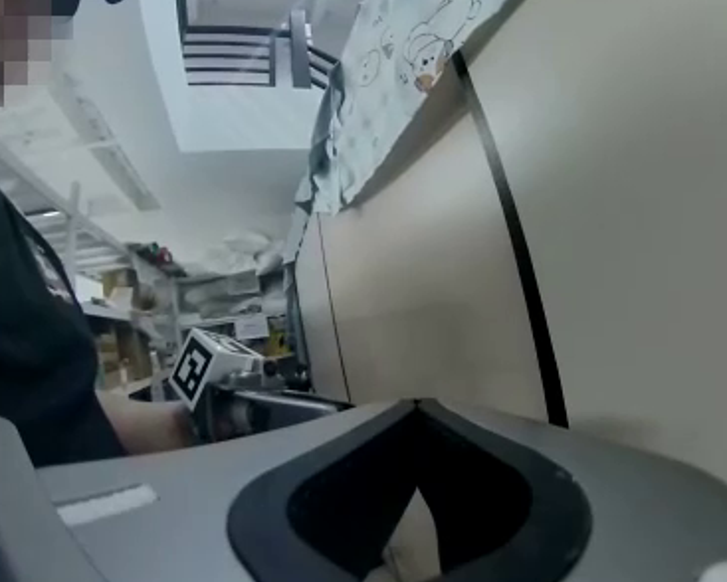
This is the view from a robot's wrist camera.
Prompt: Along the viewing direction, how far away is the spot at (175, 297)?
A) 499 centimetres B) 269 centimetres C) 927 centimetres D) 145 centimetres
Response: B

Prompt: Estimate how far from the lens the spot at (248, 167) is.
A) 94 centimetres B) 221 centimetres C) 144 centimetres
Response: B

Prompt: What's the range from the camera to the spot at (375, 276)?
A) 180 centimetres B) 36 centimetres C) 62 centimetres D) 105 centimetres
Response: C

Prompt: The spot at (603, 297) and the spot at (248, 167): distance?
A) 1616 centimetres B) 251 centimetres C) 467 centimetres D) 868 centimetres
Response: B

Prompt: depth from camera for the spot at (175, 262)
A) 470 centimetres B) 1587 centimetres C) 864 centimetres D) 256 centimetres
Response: D

